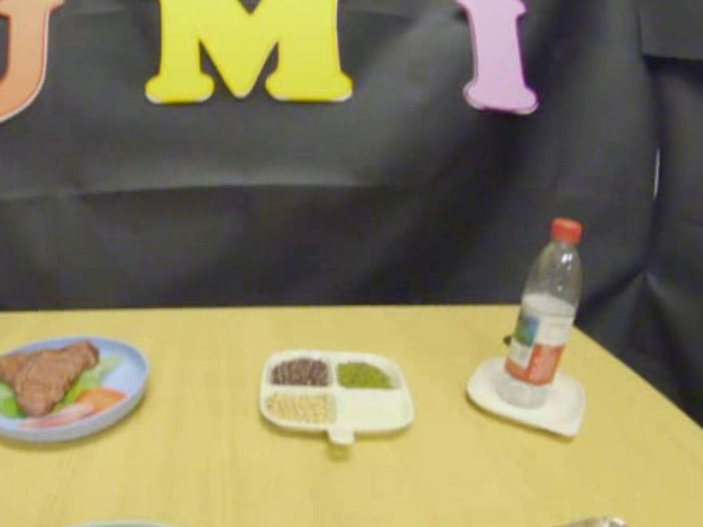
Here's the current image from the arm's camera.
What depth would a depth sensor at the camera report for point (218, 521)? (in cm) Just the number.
33.1
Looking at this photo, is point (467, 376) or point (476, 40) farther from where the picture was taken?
point (476, 40)
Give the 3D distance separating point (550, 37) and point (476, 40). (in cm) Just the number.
18.1
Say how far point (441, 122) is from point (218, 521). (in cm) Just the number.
83.6
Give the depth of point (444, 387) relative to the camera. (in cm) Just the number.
58.8
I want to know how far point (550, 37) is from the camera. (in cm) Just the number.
91.1
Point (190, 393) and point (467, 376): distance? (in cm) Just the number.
33.5
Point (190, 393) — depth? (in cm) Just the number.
52.5
